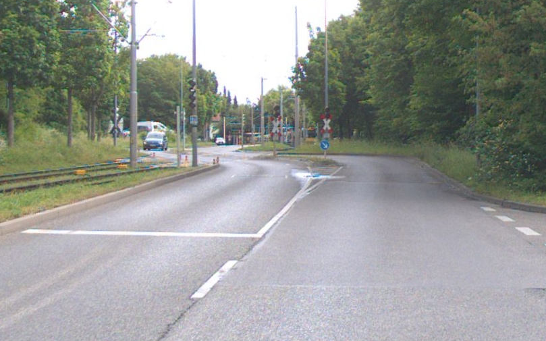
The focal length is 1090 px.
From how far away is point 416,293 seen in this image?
413 inches

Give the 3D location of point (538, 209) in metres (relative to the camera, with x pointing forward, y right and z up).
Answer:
(22.76, 5.63, -0.81)

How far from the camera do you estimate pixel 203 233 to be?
16.9 meters

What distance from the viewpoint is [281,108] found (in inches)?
2565

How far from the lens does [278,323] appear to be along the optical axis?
8932 millimetres

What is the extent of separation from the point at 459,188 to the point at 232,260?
1735 centimetres

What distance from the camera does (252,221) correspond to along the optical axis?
63.3 feet

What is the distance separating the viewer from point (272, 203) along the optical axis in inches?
941

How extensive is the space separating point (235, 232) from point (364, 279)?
237 inches

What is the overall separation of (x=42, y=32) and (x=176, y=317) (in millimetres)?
42414

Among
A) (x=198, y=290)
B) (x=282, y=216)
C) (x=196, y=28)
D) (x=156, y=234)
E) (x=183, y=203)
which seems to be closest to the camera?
(x=198, y=290)

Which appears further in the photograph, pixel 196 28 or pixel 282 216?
pixel 196 28

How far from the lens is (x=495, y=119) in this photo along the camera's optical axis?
102 feet

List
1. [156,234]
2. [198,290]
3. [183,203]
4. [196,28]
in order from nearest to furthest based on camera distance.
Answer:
[198,290], [156,234], [183,203], [196,28]

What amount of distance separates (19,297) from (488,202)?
1645cm

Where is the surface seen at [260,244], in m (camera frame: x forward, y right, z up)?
(15.39, -0.17, -0.98)

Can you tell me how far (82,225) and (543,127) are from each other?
11694 millimetres

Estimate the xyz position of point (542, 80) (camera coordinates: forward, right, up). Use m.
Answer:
(26.29, 6.62, 2.11)

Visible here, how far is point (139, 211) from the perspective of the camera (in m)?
21.1

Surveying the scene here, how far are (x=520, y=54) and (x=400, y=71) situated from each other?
32.6 meters

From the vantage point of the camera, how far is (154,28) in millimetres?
50062

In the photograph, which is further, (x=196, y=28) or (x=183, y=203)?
(x=196, y=28)
